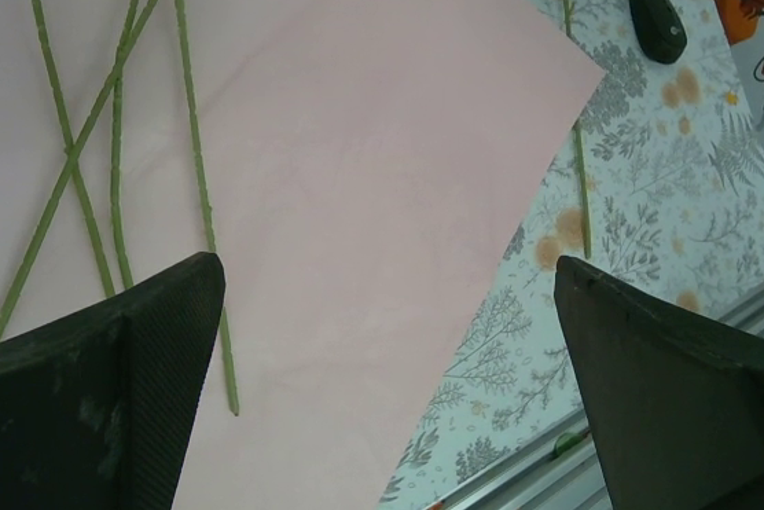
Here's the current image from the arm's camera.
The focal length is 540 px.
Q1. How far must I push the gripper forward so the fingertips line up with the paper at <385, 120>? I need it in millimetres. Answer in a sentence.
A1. Counting only the direction the gripper points, the paper at <385, 120> is ahead of the jaw tips by 240 millimetres.

